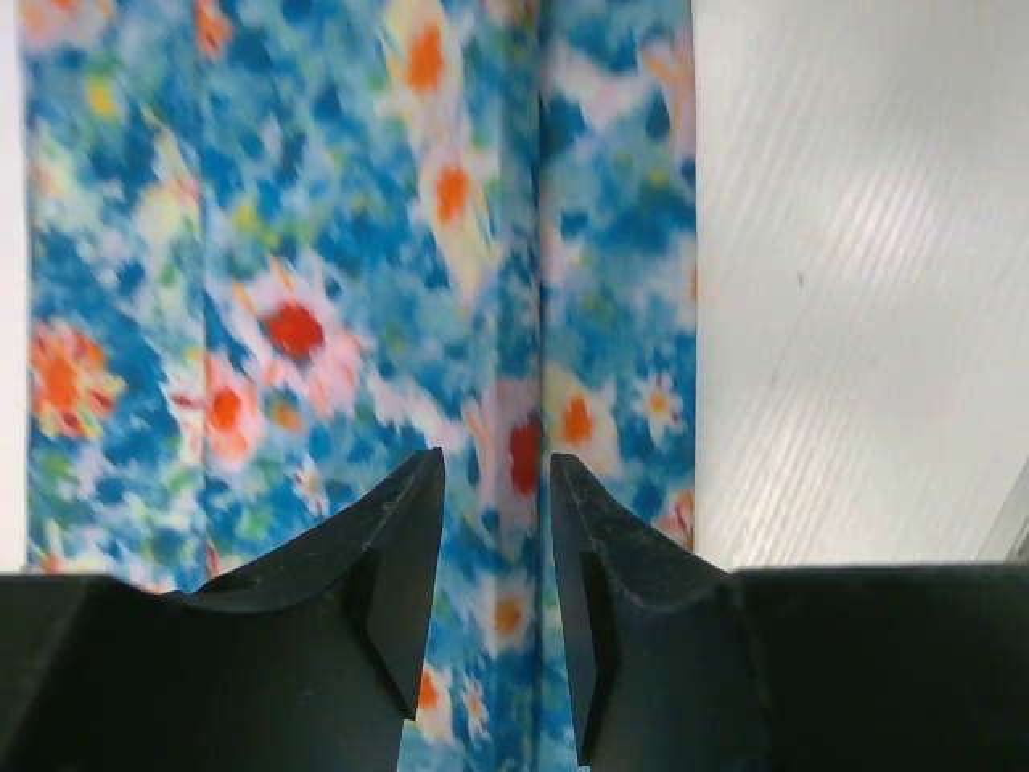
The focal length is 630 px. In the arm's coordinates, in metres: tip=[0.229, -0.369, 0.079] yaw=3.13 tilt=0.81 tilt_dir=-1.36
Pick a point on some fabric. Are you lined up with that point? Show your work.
Fabric: at (348, 234)
Going straight down, the gripper lands at: (531, 434)
Gap right in the picture ≈ -0.060 m
Gap up in the picture ≈ 0.061 m
Picture right, in the arm's axes = (cos(yaw), sin(yaw)) = (cos(3.13), sin(3.13)) = (-1.000, 0.012)
Picture up, in the arm's axes = (-sin(yaw), cos(yaw)) = (-0.012, -1.000)
Move = gap right * picture right + gap up * picture up = -0.060 * (-1.000, 0.012) + 0.061 * (-0.012, -1.000) = (0.059, -0.062) m
Target = tip + move = (0.229, -0.369) + (0.059, -0.062) = (0.288, -0.431) m
Distance to move = sqrt(0.059^2 + (-0.062)^2) = 0.086 m
Lined up (within 0.02 m)? 0.086 >= 0.02, so no
